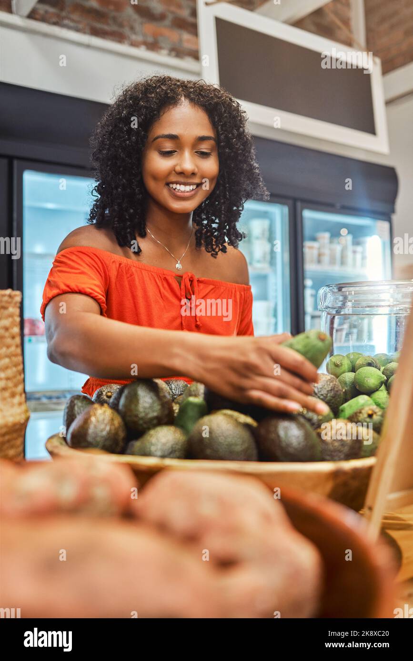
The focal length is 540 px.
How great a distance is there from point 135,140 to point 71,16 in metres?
1.95

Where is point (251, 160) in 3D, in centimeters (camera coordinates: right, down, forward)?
(14, -54, 171)

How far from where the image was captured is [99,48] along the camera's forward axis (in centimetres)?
293

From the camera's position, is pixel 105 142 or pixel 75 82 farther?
pixel 75 82

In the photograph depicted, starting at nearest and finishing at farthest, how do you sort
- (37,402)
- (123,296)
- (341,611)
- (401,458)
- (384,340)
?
1. (341,611)
2. (401,458)
3. (384,340)
4. (123,296)
5. (37,402)

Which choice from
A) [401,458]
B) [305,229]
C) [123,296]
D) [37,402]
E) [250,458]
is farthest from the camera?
[305,229]

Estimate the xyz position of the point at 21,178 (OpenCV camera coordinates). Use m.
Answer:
(-0.77, -0.63, 2.26)

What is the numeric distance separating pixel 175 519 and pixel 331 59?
3.42 meters

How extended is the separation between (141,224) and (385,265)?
2597 mm

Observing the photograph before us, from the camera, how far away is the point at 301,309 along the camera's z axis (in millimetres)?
3135

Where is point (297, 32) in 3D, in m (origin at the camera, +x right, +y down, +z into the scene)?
(0.51, -1.66, 3.02)

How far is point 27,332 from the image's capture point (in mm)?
2543

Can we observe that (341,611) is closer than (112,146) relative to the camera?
Yes

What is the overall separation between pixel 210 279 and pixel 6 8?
2.11 meters

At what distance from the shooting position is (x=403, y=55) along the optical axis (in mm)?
3957

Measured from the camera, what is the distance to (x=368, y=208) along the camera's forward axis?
3375mm

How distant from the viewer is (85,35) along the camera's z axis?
9.37 feet

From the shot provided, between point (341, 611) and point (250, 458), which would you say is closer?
point (341, 611)

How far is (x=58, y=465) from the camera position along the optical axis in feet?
1.14

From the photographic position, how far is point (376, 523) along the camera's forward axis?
0.39 metres

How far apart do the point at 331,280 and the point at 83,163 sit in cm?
192

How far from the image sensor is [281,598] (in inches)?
10.6

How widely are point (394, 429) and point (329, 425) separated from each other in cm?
18
